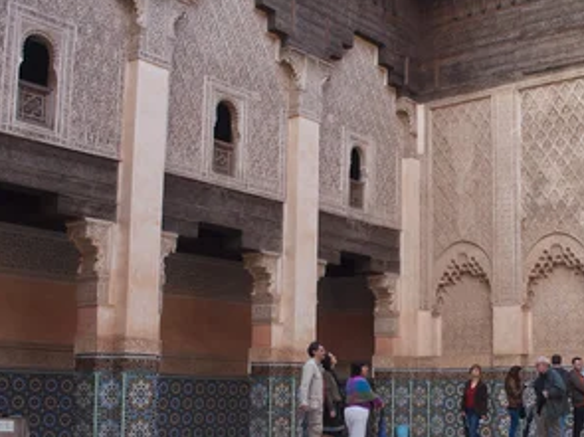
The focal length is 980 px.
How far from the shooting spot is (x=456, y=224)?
12450 mm

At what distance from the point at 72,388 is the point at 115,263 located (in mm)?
2344

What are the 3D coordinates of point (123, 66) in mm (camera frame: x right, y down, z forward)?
(-1560, -1421, 9631)

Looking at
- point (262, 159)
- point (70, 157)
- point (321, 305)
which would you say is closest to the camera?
point (70, 157)

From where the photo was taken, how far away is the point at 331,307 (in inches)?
567

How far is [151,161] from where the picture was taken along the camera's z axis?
9.52 meters

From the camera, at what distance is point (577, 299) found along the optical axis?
11262 mm

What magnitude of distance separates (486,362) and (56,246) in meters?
5.19

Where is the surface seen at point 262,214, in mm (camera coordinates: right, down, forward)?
(-311, -38, 10719)

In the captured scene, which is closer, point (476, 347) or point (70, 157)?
point (70, 157)

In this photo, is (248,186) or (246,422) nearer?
(248,186)

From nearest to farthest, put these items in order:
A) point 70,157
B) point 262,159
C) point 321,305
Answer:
1. point 70,157
2. point 262,159
3. point 321,305

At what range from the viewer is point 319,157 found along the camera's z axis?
1144cm

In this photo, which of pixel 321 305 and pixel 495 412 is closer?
pixel 495 412

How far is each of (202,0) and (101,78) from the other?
1624 mm

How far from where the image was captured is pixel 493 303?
11857mm

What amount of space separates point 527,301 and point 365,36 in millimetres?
3826

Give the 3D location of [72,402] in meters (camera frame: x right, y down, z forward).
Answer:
(-2.36, 2.00, 10.91)

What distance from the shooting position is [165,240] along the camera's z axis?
9633mm

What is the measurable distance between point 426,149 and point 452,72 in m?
1.06

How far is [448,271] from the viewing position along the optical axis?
12420 millimetres

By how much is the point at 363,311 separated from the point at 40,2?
22.4 ft

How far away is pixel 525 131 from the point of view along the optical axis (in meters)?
12.0
